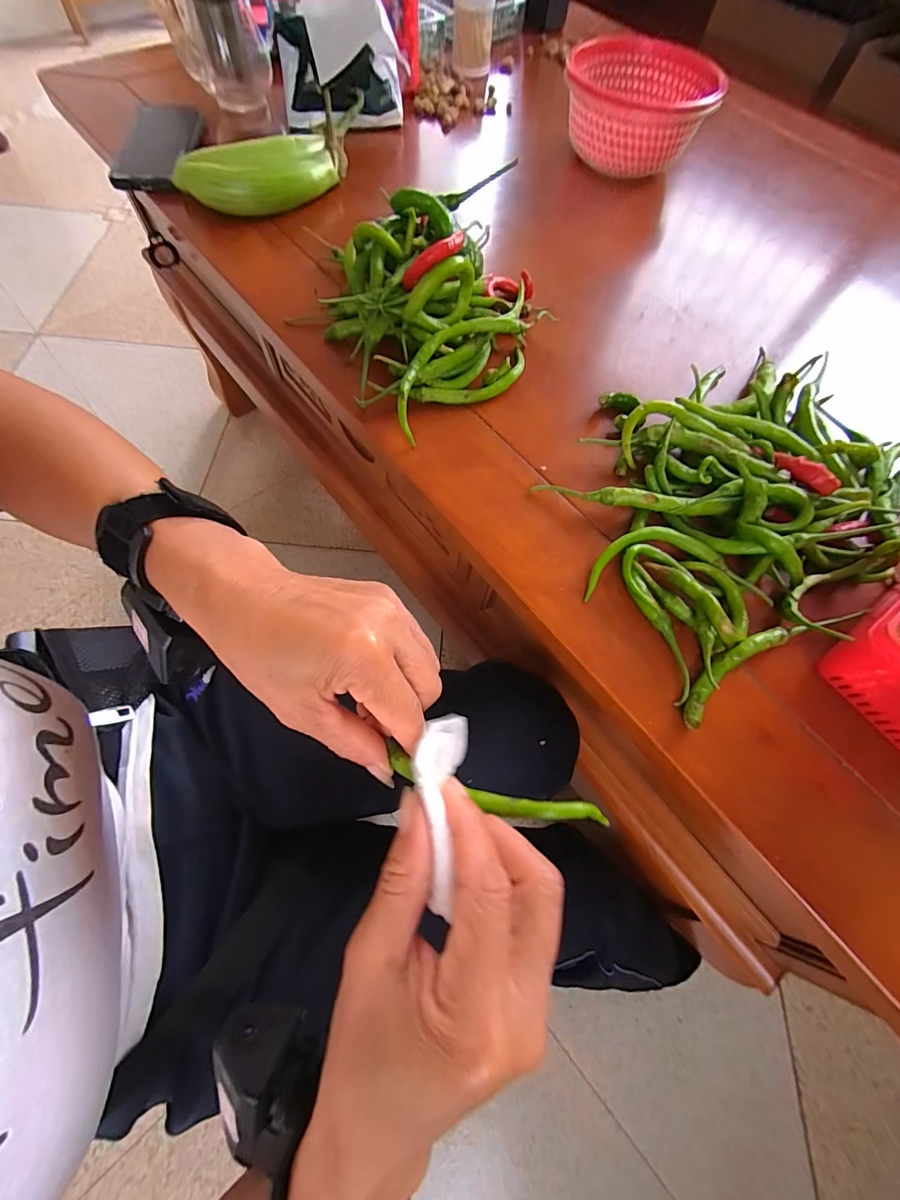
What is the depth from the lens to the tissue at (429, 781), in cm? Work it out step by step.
Opposite edges: (452, 715), (434, 914)
Real size across the line of sight ≈ 8.2 cm
Size in the image = √((452 − 434)² + (914 − 715)²) = 200 px
Focal length ≈ 430 px
Depth = focal length × real size / size in the image = 430 × 8.2 / 200 = 17.6 cm
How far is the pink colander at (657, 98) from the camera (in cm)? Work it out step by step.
Opposite edges: (566, 82), (729, 82)
Real size across the line of sight ≈ 20.3 cm
Size in the image = 729 − 566 = 163 px
Depth = focal length × real size / size in the image = 430 × 20.3 / 163 = 53.6 cm
